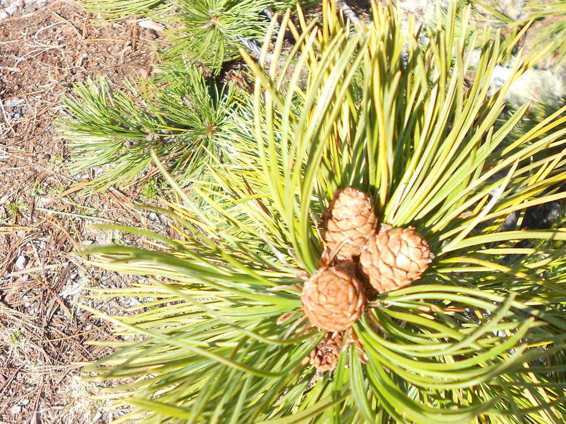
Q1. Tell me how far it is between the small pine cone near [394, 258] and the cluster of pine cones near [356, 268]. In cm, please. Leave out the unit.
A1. 2.8

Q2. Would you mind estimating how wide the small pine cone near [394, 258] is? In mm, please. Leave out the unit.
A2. 34

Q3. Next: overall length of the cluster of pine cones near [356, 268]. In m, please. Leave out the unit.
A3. 0.086

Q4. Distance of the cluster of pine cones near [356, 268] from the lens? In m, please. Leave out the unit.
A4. 0.314

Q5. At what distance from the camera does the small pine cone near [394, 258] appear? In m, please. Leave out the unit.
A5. 0.292

